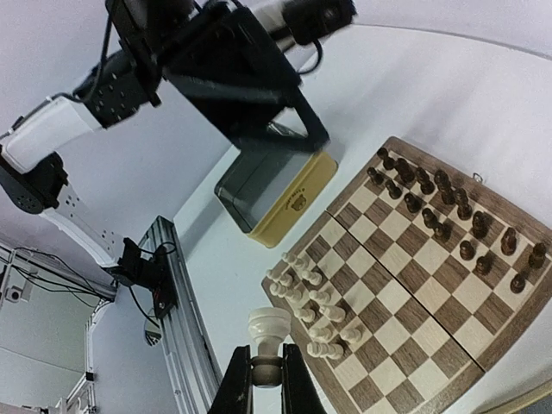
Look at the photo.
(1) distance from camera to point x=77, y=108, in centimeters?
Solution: 24.9 cm
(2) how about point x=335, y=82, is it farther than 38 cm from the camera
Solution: yep
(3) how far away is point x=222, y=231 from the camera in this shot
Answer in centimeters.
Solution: 59.7 cm
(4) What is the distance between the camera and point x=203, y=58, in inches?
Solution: 6.2 in
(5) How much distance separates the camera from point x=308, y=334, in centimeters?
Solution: 33.6 cm
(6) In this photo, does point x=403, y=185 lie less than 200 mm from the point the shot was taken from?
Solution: nope
